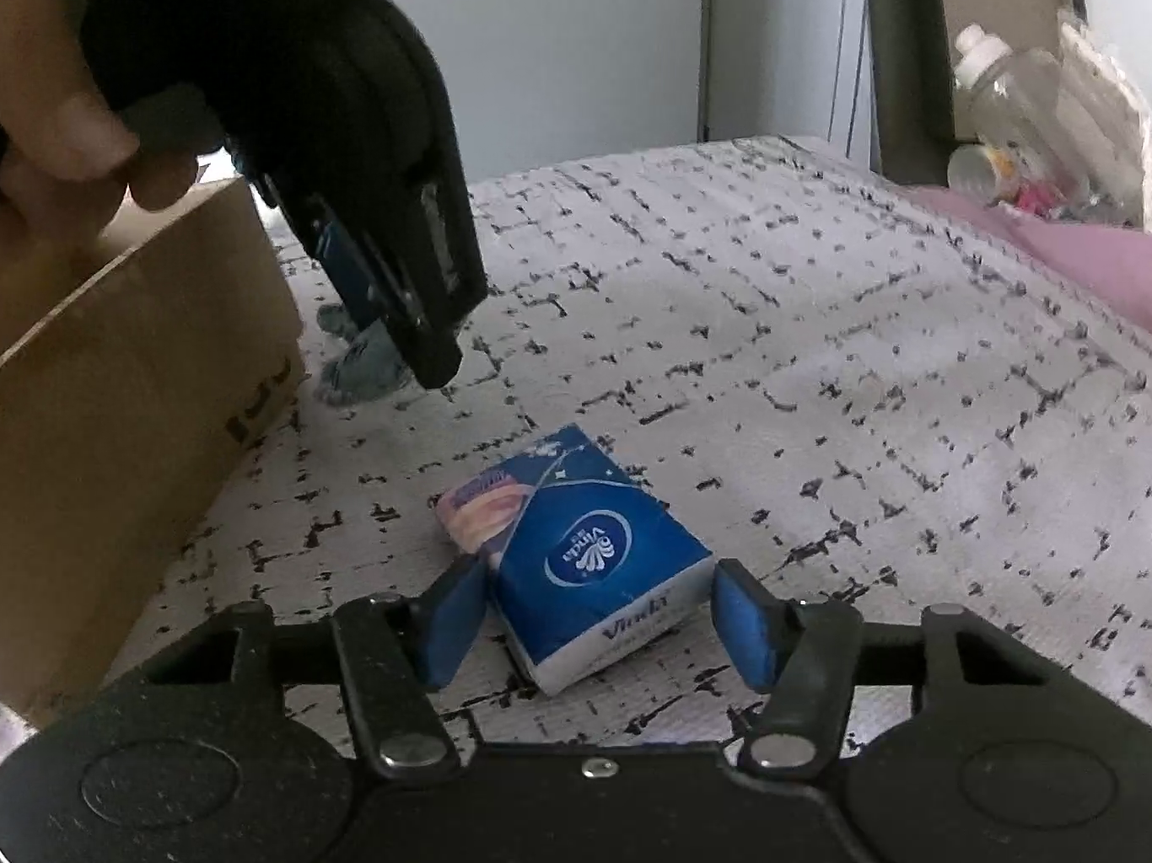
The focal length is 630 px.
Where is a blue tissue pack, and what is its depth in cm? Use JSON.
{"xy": [598, 571], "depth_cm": 13.4}
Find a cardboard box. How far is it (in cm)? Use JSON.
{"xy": [134, 362], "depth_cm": 15.8}
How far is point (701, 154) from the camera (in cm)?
43.5
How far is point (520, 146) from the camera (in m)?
1.310
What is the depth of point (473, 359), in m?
0.268
